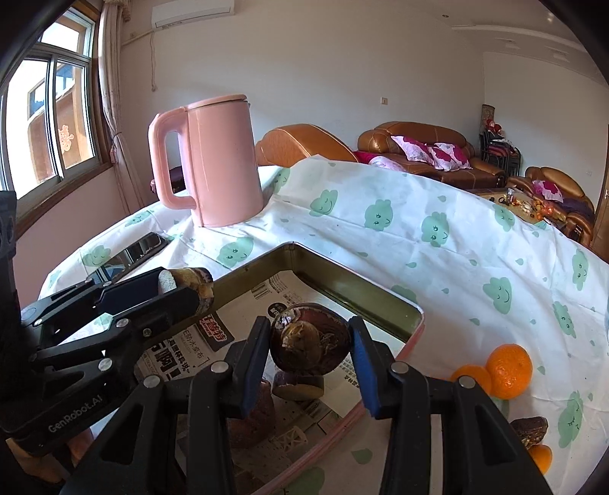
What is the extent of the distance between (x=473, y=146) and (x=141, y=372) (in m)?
4.714

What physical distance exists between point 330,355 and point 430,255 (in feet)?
0.777

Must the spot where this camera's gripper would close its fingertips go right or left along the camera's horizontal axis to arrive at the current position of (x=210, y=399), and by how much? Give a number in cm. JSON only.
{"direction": "left", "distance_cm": 3.2}

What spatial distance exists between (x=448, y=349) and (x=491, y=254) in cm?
19.5

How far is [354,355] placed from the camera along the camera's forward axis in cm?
10.1

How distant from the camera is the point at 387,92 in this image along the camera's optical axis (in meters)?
2.186

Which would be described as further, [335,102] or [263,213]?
[335,102]

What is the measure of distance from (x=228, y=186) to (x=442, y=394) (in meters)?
0.376

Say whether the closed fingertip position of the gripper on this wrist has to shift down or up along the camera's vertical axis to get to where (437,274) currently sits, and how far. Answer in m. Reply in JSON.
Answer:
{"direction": "up", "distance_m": 0.022}

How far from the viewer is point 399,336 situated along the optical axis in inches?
7.13

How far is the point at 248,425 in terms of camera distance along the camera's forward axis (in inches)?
3.98

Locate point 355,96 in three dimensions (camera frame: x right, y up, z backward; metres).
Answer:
(0.543, 1.880, -2.125)

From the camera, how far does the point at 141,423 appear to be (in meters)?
0.044

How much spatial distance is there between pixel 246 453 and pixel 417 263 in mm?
264

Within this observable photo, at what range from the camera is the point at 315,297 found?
23.1 centimetres

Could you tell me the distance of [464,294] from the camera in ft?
0.716

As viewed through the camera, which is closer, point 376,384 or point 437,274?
point 376,384

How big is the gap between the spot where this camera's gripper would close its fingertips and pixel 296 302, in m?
0.099

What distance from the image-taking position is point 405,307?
161 mm

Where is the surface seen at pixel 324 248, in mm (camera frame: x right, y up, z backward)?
(20, 16, -283)

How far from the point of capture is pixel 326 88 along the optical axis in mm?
1985

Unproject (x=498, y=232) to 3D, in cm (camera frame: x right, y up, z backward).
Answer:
(28.2, 4.4, -25.9)

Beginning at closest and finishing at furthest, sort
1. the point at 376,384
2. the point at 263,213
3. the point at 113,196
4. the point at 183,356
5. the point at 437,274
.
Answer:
the point at 376,384 < the point at 183,356 < the point at 437,274 < the point at 263,213 < the point at 113,196

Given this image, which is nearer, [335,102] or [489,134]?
[335,102]

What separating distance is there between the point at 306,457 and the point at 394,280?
204 millimetres

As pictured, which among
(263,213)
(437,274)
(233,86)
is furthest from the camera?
(233,86)

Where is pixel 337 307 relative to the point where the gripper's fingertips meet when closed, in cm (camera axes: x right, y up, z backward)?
(2.7, -0.6, -8.7)
